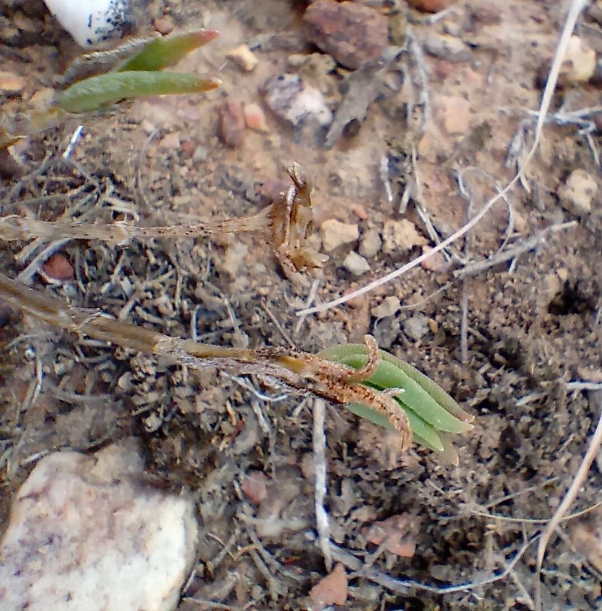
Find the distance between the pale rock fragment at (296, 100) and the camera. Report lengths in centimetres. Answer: 14.6 cm
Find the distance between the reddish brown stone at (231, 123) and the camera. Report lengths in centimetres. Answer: 14.4 cm
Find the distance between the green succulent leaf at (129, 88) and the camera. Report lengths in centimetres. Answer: 11.1 cm
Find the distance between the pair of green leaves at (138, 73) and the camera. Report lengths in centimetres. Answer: 11.1 cm
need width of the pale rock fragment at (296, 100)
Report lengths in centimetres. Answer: 0.6 cm
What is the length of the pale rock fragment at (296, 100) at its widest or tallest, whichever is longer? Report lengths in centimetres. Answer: 1.1 cm
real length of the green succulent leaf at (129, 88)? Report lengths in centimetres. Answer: 1.8 cm
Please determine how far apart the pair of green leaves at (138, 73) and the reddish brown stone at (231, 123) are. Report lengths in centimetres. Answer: 3.4 cm
